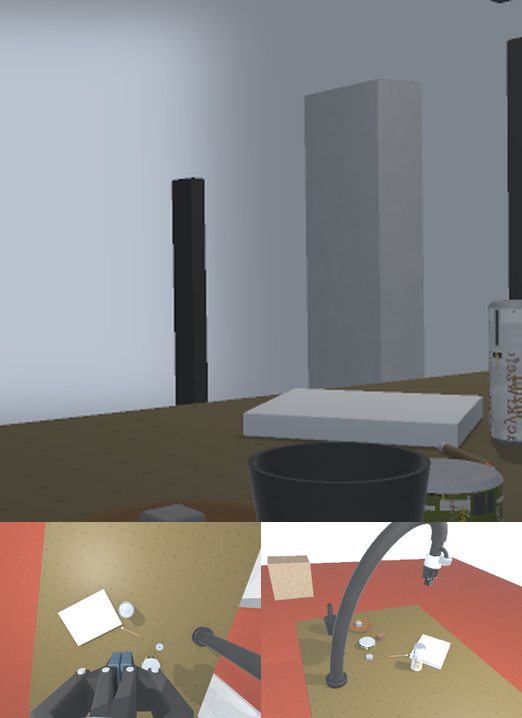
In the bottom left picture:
Input: Identify whether the box at (90, 617) is left or right of the gripper in the image. Tell me briefly.
Output: Should be left.
Input: Check whether the pen at (129, 631) sits less than 20 cm away from the jaw tips.
Output: no
Input: Robot, how far forward along the gripper's axis is the box at (90, 617) from your fingertips? A rough figure will do. Tell me briefly.
Output: The box at (90, 617) is 39 cm ahead.
